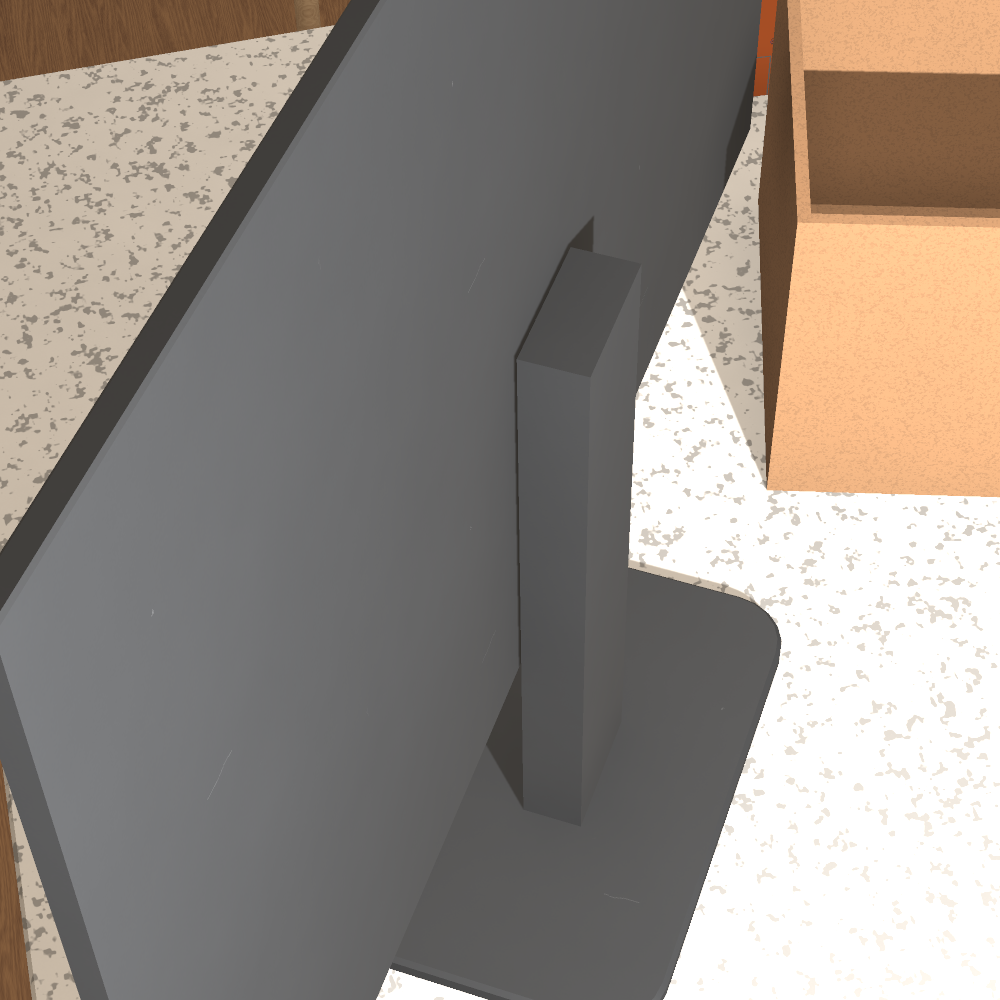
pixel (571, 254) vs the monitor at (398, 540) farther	pixel (571, 254)
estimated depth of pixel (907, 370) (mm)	989
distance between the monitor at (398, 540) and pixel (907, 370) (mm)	402
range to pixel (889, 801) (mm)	945
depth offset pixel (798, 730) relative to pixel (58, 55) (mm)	-1731
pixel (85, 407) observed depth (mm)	1096
